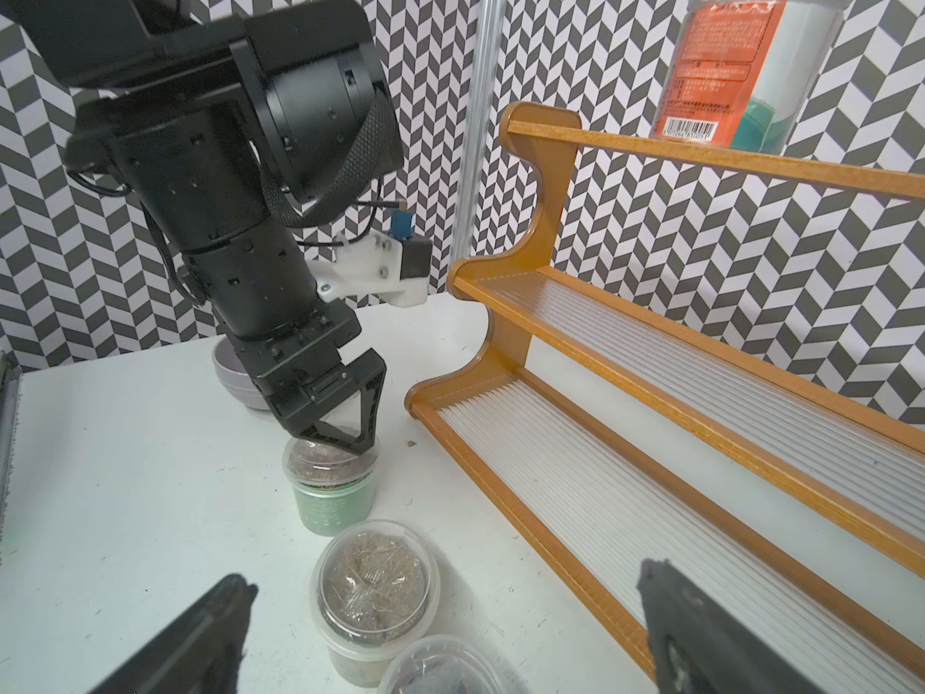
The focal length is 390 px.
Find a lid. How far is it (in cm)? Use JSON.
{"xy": [442, 666], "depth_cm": 21.0}
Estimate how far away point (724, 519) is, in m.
0.358
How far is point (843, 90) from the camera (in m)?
0.395
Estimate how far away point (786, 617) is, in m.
0.302
